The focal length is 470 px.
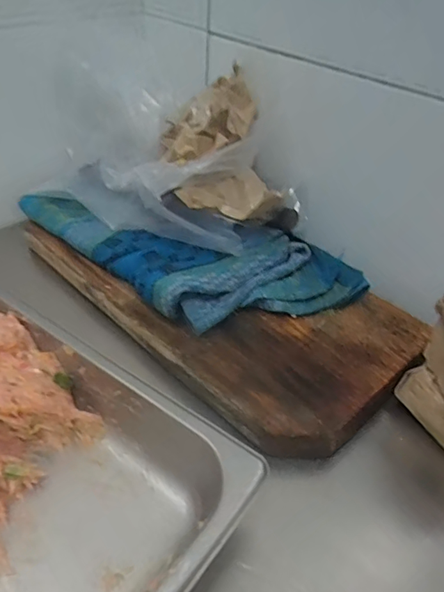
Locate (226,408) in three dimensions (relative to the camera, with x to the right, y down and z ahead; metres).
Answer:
(0.004, 0.098, 0.410)

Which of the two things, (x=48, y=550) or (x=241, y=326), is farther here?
(x=241, y=326)

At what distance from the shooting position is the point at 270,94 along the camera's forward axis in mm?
554

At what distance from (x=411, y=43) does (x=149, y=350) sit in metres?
0.492

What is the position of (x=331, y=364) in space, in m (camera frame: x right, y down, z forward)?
(0.101, 0.064, 0.435)

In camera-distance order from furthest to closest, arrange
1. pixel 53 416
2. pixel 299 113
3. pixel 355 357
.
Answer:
pixel 299 113
pixel 355 357
pixel 53 416

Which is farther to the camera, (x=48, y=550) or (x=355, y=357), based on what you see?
(x=355, y=357)

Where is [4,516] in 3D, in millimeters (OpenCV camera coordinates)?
(-161, 163, 348)

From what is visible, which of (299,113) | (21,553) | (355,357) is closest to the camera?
(21,553)

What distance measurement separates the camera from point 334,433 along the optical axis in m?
0.385

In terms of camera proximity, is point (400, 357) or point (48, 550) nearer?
point (48, 550)

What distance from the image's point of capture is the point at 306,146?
54.7 centimetres

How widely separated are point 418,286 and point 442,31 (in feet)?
0.940

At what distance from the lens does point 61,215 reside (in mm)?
583

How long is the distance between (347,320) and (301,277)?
68 millimetres

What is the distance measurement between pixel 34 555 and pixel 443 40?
0.637 metres

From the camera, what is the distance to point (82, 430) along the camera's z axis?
0.400m

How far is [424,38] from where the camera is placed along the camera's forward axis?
1.828 ft

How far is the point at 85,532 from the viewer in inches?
13.70

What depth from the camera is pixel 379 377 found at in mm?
432

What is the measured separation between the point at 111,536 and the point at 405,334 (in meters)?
0.329

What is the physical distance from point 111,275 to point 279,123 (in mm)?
269

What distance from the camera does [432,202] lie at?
1.514ft
